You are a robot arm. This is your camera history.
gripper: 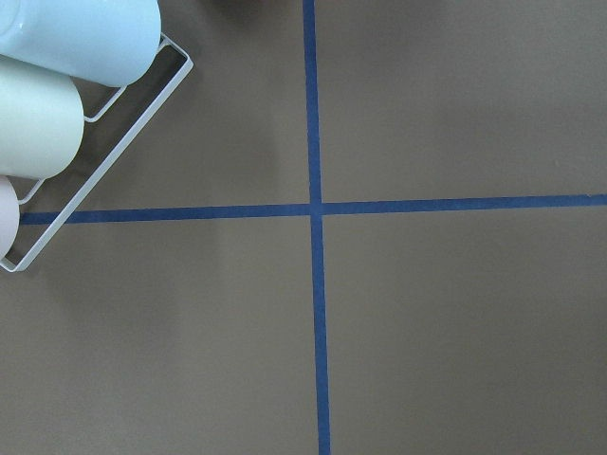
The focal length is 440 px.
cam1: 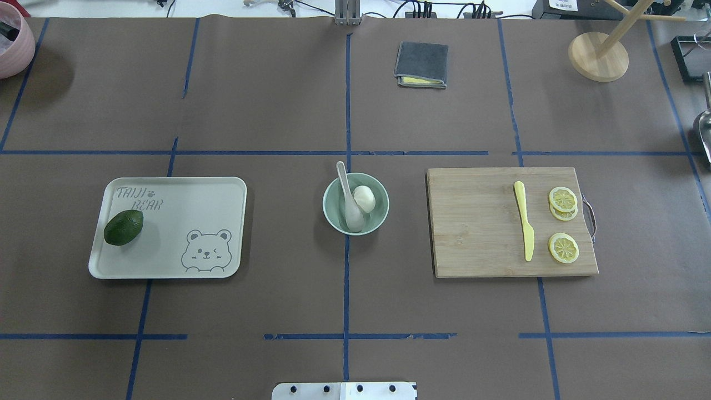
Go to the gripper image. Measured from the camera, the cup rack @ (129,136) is 35.6 centimetres away.
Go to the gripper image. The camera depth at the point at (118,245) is 36.3 centimetres.
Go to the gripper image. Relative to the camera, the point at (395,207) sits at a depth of 37.0 centimetres.
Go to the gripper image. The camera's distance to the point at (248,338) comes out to 36.5 centimetres.
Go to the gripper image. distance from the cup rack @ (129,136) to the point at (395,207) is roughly 22.5 centimetres
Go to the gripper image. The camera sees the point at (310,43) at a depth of 36.9 centimetres.
